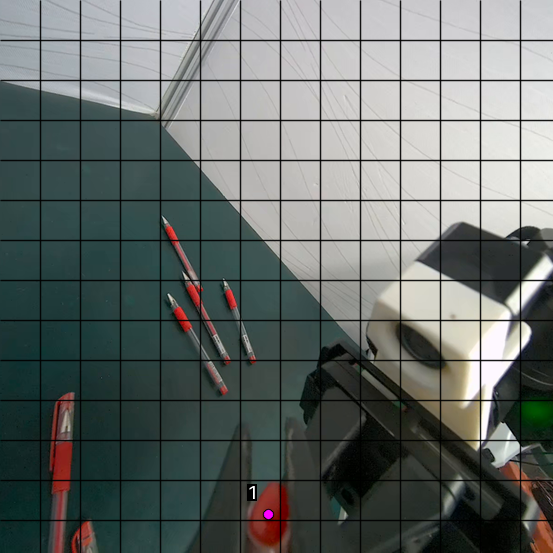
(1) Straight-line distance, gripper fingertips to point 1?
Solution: 1.8 centimeters
